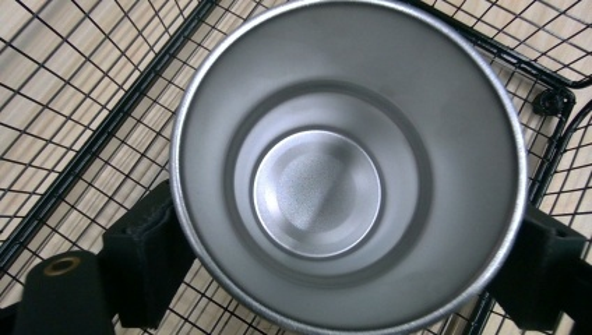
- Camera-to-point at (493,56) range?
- Approximately 17.2 centimeters.
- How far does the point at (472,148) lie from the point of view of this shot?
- Looks like 7.1 centimeters.
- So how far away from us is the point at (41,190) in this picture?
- About 15.3 centimeters.
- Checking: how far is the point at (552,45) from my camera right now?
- The depth is 18.1 centimeters.
